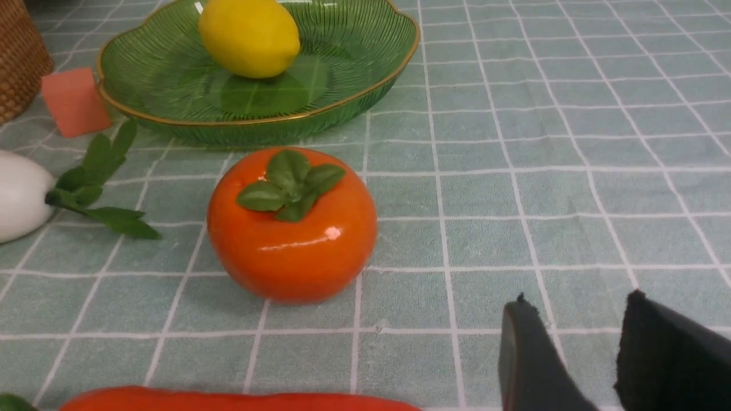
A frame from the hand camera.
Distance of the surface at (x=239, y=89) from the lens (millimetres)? 442mm.
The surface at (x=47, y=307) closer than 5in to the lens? No.
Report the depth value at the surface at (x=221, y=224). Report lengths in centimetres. 24.8cm.
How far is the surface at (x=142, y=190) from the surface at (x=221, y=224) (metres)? 0.135m.
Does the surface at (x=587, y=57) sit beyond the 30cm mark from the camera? Yes.
